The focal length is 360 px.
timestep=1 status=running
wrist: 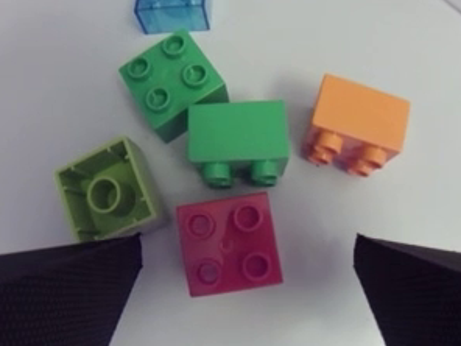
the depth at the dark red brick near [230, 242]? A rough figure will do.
11 cm.
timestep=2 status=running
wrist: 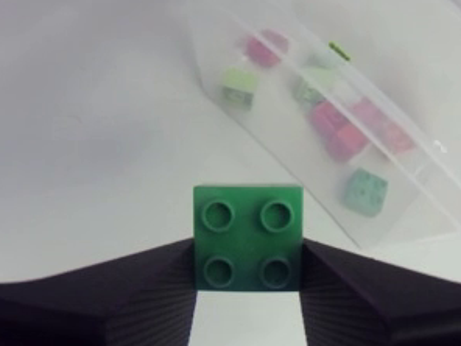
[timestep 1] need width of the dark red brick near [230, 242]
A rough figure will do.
3 cm.
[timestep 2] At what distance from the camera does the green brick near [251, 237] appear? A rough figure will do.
10 cm.
